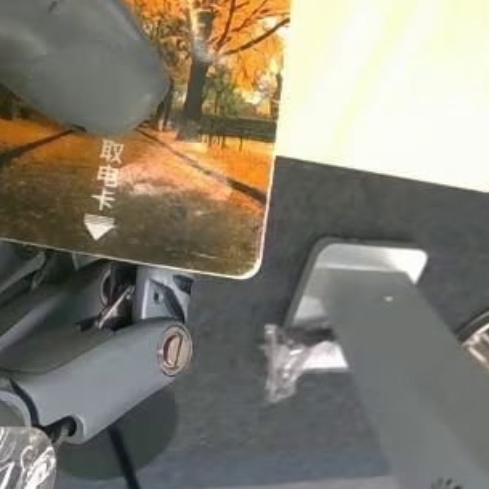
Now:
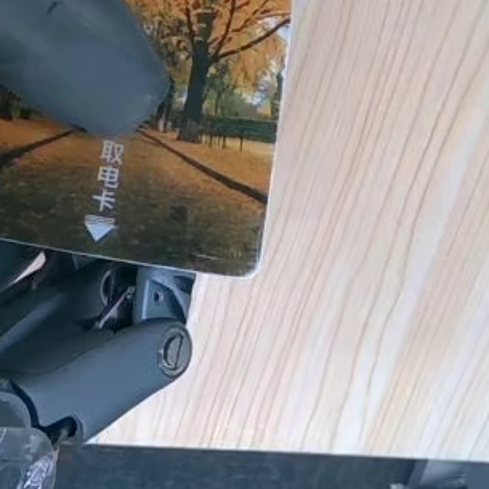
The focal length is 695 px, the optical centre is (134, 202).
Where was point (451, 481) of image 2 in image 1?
[319, 323]
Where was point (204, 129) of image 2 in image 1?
moved
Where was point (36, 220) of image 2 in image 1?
moved
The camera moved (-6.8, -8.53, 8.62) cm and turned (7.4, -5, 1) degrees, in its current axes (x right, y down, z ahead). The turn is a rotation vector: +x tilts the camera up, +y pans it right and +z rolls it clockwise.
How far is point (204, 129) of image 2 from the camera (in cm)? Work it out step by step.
Match in image 1: it moved, so can't triangulate
Depth ~ 12.8 cm
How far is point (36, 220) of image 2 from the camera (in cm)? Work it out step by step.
Match in image 1: it moved, so can't triangulate
Depth ~ 12.5 cm
